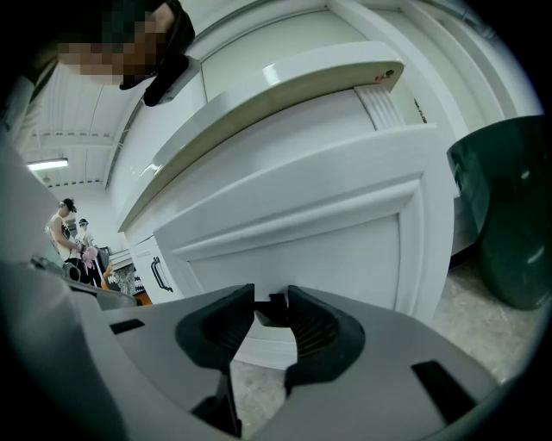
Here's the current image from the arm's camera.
Compute the depth of the spot at pixel (182, 251) in camera coordinates. (Unit: cm) A rough figure will do. Don't use digits. twelve centimetres
Compute the depth of the spot at pixel (349, 127) in camera coordinates. (Unit: cm) A rough figure will do. Don't use digits. thirteen centimetres
Compute the depth of the spot at pixel (195, 213) in camera coordinates. (Unit: cm) A rough figure will do. Don't use digits. eleven centimetres
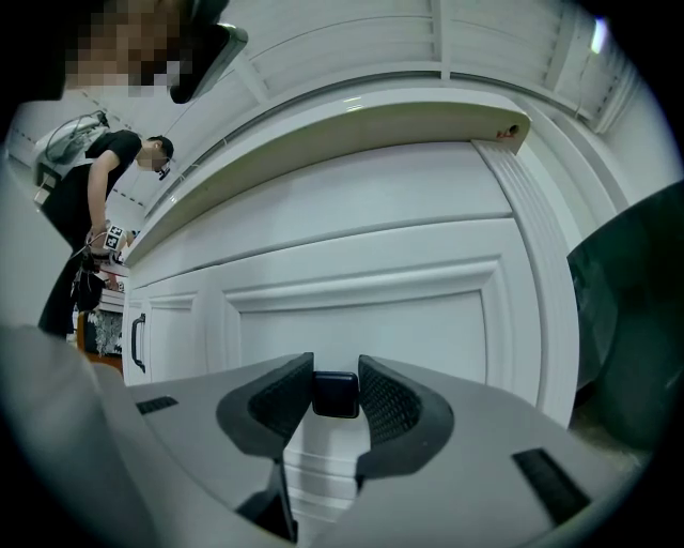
Compute the depth of the countertop lip at (353, 134) in camera coordinates. (Unit: cm) A rough figure will do. Don't use digits. twelve centimetres
Compute the depth of the spot at pixel (459, 204) in camera coordinates. (Unit: cm) A rough figure will do. Don't use digits. ten centimetres
Compute the depth of the spot at pixel (326, 265) in camera coordinates. (Unit: cm) A rough figure will do. Don't use digits. twelve centimetres
